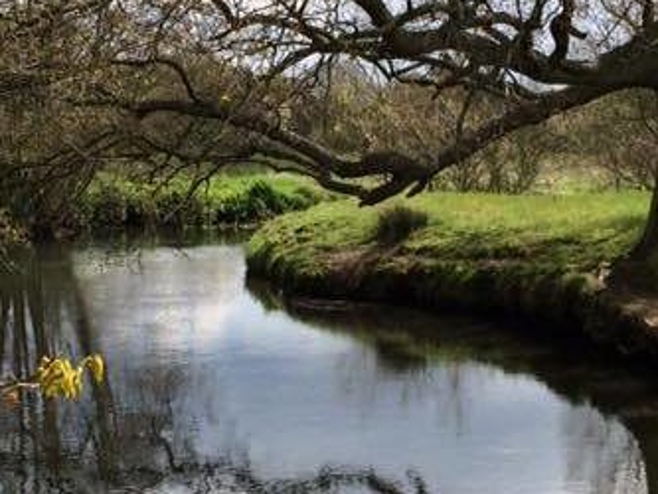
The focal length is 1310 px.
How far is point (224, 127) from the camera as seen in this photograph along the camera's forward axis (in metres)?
14.6

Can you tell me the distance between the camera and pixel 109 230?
4542cm

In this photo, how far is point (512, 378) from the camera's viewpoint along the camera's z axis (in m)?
17.9

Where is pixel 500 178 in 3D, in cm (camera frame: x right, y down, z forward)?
(467, -185, 3552)

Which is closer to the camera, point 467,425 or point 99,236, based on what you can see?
point 467,425

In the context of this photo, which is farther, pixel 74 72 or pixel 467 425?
pixel 467 425

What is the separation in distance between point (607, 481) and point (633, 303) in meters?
6.04

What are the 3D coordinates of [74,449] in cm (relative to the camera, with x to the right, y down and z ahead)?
(-286, 228, 1497)

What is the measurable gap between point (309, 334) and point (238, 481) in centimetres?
929

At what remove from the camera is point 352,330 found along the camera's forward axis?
2285 centimetres

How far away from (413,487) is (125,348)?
9.81 meters

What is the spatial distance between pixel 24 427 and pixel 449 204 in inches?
567

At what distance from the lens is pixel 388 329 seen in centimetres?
2281

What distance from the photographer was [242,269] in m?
33.8

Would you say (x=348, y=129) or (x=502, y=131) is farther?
(x=348, y=129)

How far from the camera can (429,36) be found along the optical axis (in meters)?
15.1

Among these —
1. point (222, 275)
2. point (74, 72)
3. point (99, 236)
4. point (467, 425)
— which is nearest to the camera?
point (74, 72)

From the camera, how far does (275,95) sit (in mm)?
15031

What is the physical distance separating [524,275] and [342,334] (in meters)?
3.28

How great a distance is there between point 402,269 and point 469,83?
11309 mm

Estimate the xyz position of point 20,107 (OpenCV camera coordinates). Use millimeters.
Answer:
(-2942, -1330, 12893)

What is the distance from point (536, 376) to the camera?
58.9 ft

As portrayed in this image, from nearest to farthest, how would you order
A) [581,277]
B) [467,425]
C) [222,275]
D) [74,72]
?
[74,72]
[467,425]
[581,277]
[222,275]
